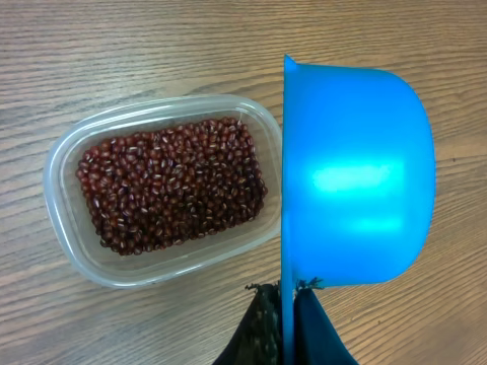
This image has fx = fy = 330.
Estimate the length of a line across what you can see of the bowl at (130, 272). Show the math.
True size ≈ 13.1 cm
Edges: (148, 103), (188, 271)
Apparent size = √((188 - 148)² + (271 - 103)²) = 173 px
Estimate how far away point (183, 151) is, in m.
0.260
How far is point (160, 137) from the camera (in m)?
0.253
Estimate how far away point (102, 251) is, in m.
0.239
